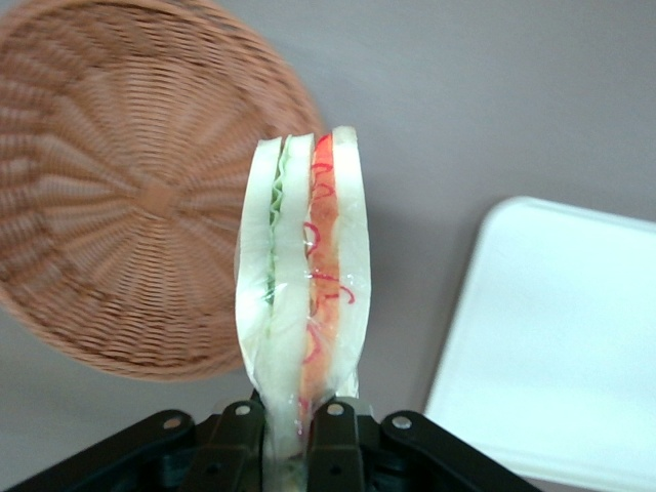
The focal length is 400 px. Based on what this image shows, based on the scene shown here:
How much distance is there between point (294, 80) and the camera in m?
0.260

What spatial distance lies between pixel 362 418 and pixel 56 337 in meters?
0.310

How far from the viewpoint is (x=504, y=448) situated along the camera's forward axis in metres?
0.398

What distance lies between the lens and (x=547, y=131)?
320mm

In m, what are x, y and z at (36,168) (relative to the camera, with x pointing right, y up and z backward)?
(-0.244, 0.069, -0.327)

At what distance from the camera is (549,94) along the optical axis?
313 mm

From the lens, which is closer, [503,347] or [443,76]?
[443,76]

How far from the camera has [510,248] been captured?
34.4 centimetres

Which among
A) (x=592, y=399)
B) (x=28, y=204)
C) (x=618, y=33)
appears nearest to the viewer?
(x=618, y=33)

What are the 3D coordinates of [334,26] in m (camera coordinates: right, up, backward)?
(0.003, 0.173, -0.304)

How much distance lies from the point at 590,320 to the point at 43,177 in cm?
49.4

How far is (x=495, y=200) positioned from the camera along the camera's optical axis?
1.101 feet

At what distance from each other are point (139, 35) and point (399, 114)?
0.200m

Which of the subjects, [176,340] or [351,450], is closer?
[351,450]

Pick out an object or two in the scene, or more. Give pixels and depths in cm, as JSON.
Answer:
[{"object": "sandwich", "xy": [304, 298], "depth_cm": 14.4}]

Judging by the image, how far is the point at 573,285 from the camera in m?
0.351

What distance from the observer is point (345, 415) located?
0.374 ft

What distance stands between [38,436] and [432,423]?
18.66 inches
